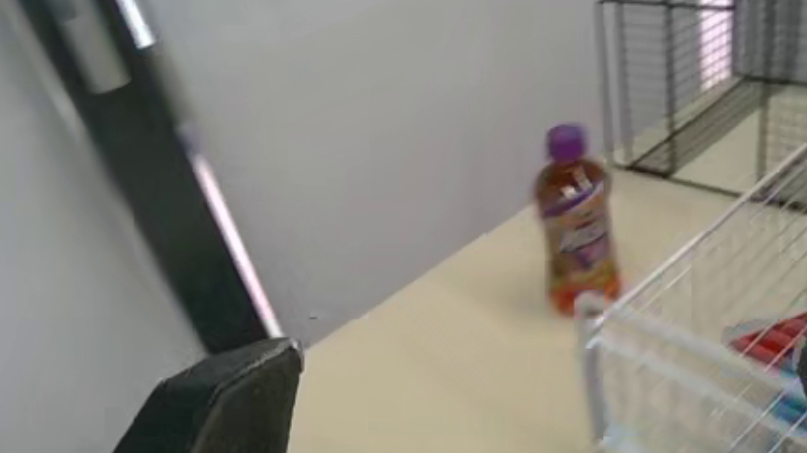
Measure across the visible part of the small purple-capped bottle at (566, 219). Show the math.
True size ≈ 5.1 cm
Opposite edges: (542, 222), (610, 214)
Size in the image = √((610 − 542)² + (222 − 214)²) = 68 px
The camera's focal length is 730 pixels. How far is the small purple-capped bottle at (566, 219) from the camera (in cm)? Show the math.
Depth = focal length × true size ÷ size in the image = 730 × 5.1 ÷ 68 = 54.7 cm
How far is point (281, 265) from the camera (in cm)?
79.1
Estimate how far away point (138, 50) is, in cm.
59.6
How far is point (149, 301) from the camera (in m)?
0.714
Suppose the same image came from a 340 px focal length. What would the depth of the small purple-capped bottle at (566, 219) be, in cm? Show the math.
Depth = focal length × true size ÷ size in the image = 340 × 5.1 ÷ 68 = 25.5 cm
